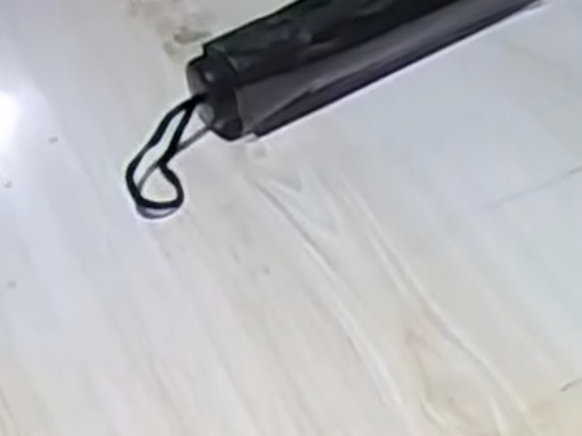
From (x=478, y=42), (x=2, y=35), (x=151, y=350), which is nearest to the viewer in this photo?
(x=151, y=350)

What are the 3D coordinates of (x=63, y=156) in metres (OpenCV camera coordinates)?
(-0.119, -0.032, 0.566)

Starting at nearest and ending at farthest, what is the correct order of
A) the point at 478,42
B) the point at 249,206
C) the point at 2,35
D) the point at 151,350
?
the point at 151,350 < the point at 249,206 < the point at 478,42 < the point at 2,35

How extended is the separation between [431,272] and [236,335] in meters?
0.09

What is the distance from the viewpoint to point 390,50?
0.59 meters

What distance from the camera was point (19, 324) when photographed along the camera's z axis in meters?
0.49

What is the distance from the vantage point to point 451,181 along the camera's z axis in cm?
51.2

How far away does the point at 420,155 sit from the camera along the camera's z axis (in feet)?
1.74

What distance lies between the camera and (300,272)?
48.1 cm

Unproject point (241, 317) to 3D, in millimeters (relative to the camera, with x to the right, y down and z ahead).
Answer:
(-22, 44, 470)

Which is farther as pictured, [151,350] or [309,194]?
[309,194]

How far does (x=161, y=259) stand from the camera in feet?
1.65

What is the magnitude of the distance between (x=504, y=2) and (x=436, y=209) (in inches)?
6.85

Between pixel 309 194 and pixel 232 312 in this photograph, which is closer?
pixel 232 312

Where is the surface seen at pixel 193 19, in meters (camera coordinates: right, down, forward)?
(-0.062, -0.127, 0.680)

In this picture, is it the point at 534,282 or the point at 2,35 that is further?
the point at 2,35

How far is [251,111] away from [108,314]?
142 millimetres

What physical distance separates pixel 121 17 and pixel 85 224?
0.18m

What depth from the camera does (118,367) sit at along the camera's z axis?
456 millimetres

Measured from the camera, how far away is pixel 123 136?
0.56 m

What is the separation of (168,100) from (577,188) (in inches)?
8.50

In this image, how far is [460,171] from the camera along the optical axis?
0.52m

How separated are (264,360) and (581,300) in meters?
0.14
